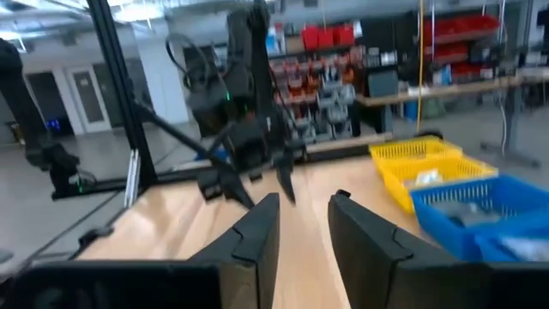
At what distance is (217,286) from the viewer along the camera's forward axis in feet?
0.112

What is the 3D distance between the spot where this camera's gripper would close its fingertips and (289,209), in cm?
44.7

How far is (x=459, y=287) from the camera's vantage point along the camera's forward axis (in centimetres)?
3.9

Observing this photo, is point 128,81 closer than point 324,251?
No

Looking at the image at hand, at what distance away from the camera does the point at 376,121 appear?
2.612 metres

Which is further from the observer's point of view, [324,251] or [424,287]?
[324,251]

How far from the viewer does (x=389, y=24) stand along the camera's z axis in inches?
166.89

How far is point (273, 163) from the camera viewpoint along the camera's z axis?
1.457ft

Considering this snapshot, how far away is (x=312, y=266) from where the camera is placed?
15.02 inches

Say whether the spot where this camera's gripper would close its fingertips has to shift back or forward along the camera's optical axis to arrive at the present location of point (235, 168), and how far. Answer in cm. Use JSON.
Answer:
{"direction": "forward", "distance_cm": 32.2}

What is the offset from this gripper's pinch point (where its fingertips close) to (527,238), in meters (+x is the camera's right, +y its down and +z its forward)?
(0.269, 0.073, 0.195)

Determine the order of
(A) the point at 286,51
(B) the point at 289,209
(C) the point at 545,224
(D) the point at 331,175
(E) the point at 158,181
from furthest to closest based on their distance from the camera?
(A) the point at 286,51 > (E) the point at 158,181 > (D) the point at 331,175 > (B) the point at 289,209 > (C) the point at 545,224

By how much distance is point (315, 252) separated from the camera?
0.408m

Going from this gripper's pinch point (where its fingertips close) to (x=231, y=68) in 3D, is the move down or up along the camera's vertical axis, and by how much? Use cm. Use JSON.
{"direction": "up", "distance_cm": 17.6}

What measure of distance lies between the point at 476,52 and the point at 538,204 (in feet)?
15.811

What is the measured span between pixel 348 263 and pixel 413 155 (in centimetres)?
63.6

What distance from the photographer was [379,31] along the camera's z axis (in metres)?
4.255

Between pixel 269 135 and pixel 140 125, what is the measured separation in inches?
18.11

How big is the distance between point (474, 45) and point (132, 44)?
17.192 feet

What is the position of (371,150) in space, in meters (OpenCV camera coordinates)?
(0.222, -0.012, 0.638)

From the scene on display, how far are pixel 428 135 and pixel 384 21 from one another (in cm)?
418.8

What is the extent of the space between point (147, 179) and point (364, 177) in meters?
0.576

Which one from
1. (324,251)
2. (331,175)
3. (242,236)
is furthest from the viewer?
(331,175)

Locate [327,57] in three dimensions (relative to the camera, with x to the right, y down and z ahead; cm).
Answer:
(42.6, -81.1, 227.9)

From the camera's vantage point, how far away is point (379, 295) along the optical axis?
0.063 m

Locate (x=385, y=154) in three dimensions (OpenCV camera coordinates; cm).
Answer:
(25.7, -0.2, 64.4)

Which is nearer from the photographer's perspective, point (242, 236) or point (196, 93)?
point (242, 236)
